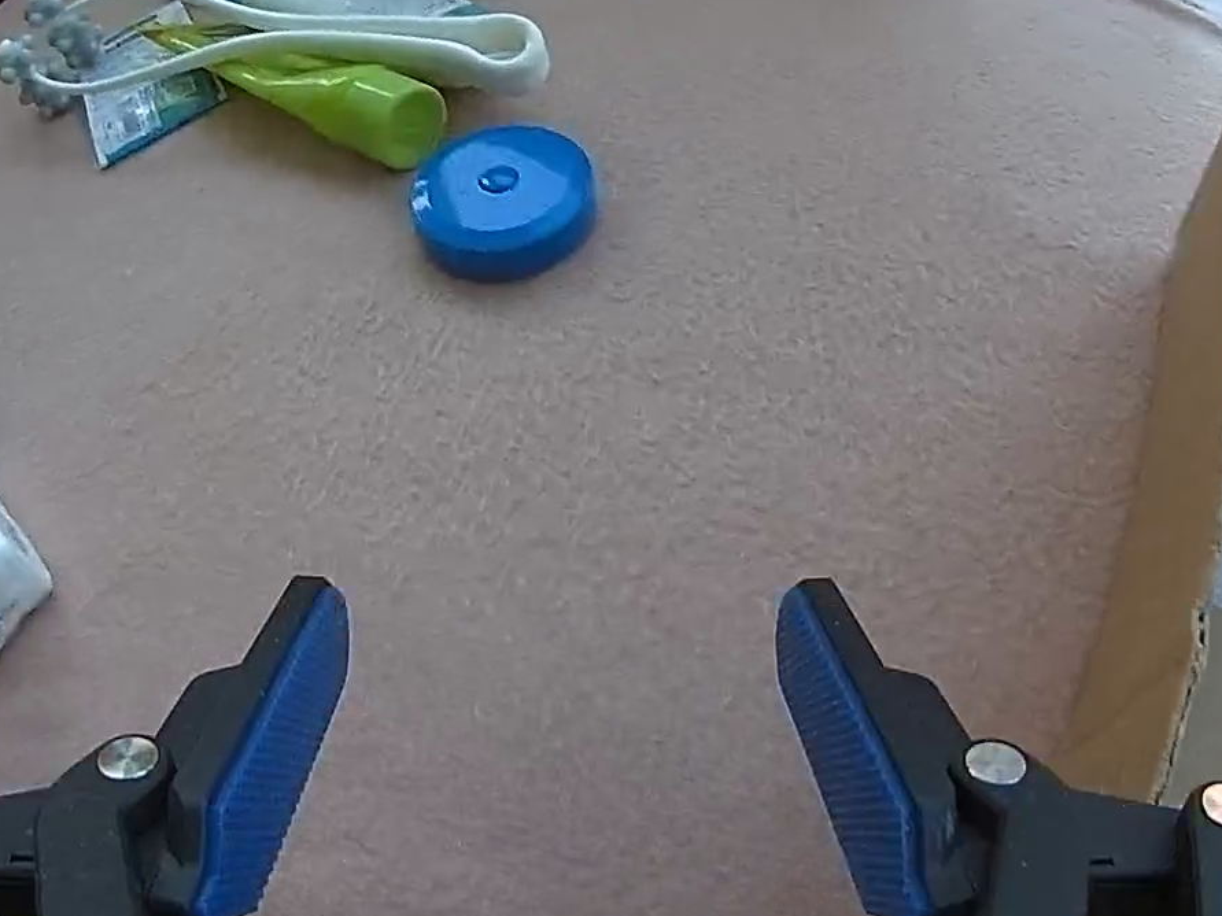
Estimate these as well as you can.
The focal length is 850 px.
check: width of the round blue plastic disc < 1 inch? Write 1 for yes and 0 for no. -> 0
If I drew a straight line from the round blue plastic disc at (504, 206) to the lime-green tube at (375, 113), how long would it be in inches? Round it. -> 2 inches.
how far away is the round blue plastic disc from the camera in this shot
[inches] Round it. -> 9 inches.
